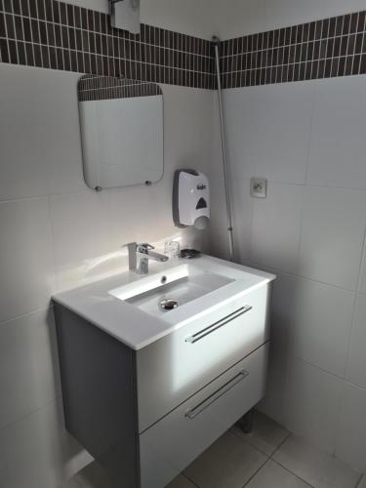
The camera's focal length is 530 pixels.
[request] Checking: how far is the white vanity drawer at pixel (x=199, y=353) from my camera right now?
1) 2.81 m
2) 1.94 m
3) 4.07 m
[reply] 2) 1.94 m
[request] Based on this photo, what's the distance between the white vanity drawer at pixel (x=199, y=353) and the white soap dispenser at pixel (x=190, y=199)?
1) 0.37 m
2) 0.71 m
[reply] 2) 0.71 m
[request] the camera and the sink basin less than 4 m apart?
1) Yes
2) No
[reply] 1) Yes
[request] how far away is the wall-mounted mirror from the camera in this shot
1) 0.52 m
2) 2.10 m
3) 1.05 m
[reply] 2) 2.10 m
